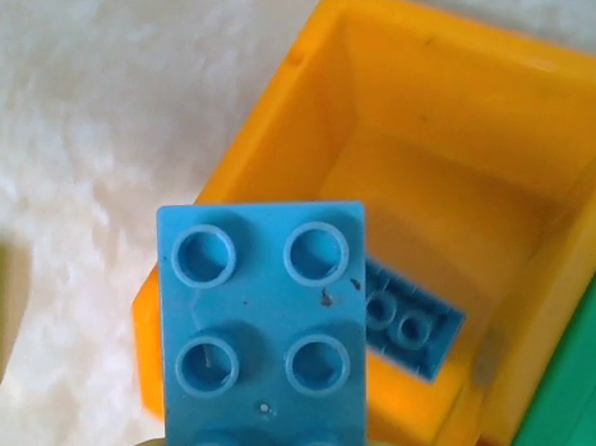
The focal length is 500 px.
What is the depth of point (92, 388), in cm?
25.5
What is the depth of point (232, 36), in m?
0.285
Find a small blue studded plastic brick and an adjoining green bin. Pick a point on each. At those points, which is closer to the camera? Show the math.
Small blue studded plastic brick: pixel (262, 282), depth ≈ 7.5 cm
Adjoining green bin: pixel (594, 362), depth ≈ 13.2 cm
Comparison: 7.5 < 13.2
Answer: small blue studded plastic brick
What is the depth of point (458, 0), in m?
0.256
